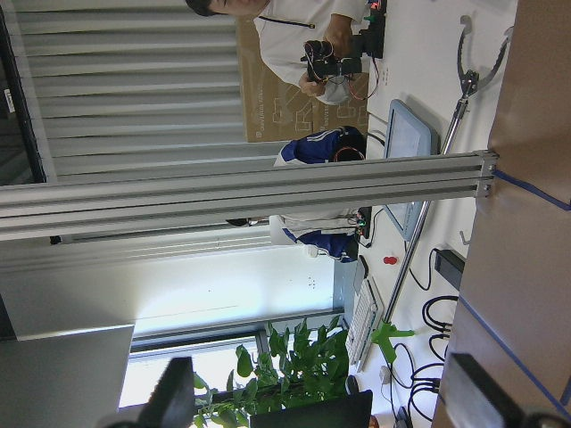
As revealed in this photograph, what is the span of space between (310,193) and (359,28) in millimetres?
989

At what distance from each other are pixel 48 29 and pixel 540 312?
136.31 inches

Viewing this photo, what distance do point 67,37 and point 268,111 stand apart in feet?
5.112

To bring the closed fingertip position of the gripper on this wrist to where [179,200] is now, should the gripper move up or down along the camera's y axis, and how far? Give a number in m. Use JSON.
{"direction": "up", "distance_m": 0.075}

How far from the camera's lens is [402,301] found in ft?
3.707

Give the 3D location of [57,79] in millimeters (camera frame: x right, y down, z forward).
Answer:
(-1707, -999, 3072)

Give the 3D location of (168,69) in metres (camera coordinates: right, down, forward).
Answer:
(-0.909, -1.108, 3.166)

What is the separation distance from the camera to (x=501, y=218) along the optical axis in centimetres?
59.9

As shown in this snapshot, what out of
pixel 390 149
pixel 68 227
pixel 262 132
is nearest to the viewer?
pixel 68 227

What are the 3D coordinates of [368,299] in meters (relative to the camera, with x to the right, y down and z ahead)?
(0.254, 0.265, 1.294)

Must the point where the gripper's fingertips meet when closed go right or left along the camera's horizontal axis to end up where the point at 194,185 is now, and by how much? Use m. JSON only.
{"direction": "left", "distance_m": 0.129}

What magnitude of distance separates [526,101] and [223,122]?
302.3 cm

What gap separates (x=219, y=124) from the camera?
337.4 cm

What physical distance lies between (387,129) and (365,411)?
0.729m

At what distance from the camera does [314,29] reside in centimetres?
141.9

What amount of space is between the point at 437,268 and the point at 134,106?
2.940 metres

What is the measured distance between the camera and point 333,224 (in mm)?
1736

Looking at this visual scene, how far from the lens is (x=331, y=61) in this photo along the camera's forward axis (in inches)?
45.68

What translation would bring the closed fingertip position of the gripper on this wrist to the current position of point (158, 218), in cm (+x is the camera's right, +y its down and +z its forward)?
(-17.5, -5.3, 36.5)

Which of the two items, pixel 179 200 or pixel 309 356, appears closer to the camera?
pixel 179 200

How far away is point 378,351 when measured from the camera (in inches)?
53.08

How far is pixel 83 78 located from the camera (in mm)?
3098

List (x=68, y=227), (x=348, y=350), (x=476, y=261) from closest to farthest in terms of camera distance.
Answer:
(x=68, y=227), (x=476, y=261), (x=348, y=350)

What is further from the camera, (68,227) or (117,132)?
(117,132)

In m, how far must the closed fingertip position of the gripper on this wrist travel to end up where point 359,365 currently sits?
1.477

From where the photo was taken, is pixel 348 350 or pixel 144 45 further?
pixel 144 45

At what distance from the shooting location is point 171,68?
3.166 meters
